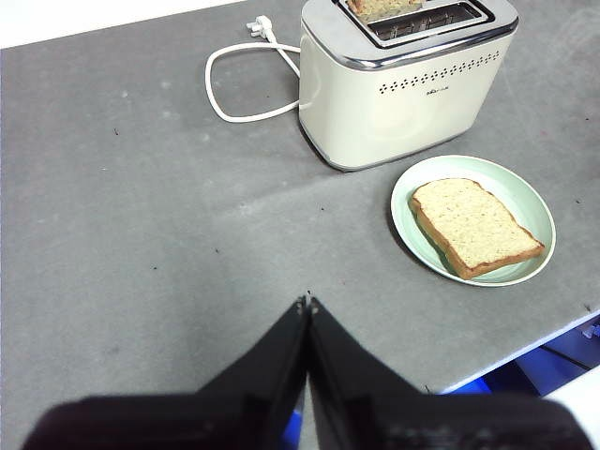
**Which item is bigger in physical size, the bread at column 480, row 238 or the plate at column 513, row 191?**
plate

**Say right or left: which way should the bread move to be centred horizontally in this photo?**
left

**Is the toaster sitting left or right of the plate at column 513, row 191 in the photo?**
left

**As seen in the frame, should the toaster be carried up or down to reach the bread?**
down

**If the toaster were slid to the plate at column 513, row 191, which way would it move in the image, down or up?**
down

